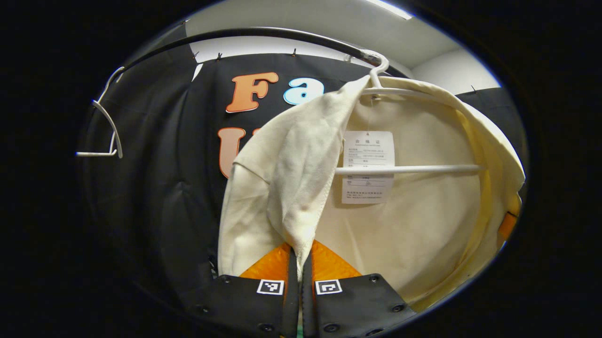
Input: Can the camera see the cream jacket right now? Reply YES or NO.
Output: YES
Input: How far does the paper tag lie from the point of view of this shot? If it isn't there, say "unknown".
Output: The camera is 5.1 inches from the paper tag.
